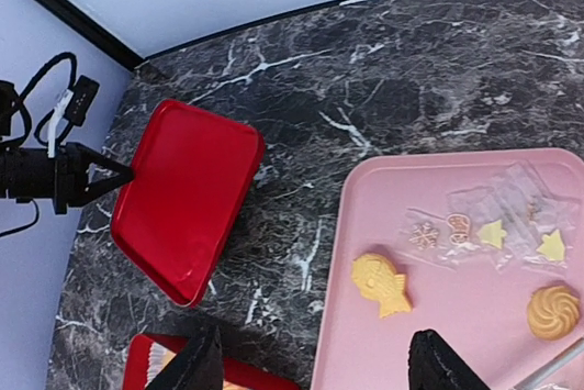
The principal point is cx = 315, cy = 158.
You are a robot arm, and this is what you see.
Q1. What would the camera-frame (x right, y down, z forward) coordinates of the fish cookie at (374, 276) be, in m, if you shifted the origin to the gripper's fingertips?
A1. (0.048, 0.042, 0.197)

Q2. How would the fingertips need to move, in m along the camera axes x right, y down, z forward, to reach the swirl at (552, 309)? Give x, y, z.
A2. (0.171, 0.056, 0.126)

